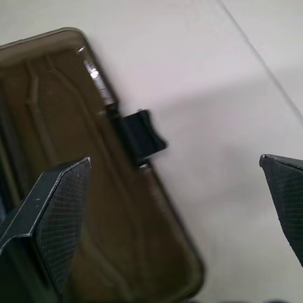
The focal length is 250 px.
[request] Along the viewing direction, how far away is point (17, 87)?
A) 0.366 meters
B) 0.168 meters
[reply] B) 0.168 meters
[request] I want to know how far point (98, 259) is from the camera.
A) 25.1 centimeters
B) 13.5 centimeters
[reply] B) 13.5 centimeters
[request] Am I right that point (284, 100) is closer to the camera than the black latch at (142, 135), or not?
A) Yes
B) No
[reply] B) No
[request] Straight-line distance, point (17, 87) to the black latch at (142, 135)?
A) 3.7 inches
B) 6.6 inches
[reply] A) 3.7 inches
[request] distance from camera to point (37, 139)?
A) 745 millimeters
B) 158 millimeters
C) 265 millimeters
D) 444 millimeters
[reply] B) 158 millimeters
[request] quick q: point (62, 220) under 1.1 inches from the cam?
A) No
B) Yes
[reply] A) No
